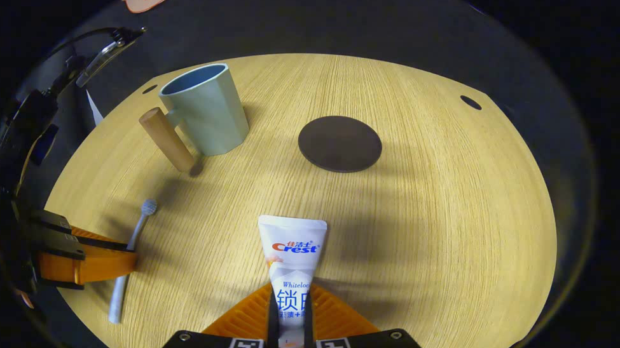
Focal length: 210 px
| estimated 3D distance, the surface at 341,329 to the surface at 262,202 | 140 mm |
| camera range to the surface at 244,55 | 455 mm |
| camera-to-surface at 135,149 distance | 245 mm |
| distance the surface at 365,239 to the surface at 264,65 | 427 mm |
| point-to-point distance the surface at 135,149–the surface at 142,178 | 93 mm |
